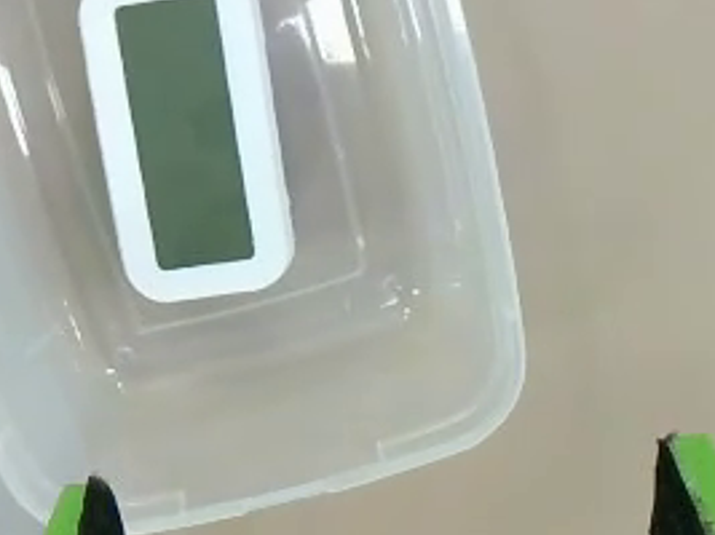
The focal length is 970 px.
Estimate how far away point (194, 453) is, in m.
0.39
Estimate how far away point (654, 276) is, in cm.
46.7
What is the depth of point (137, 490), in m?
0.37
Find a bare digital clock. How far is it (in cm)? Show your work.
Location: (186, 127)
Opposite edges: (101, 145), (275, 116)
Size in the image = sqrt((275 - 101)**2 + (145 - 116)**2) = 176 px
Physical size ~ 7.1 cm
Depth = focal length * physical size / size in the image = 970 * 7.1 / 176 = 39.1 cm
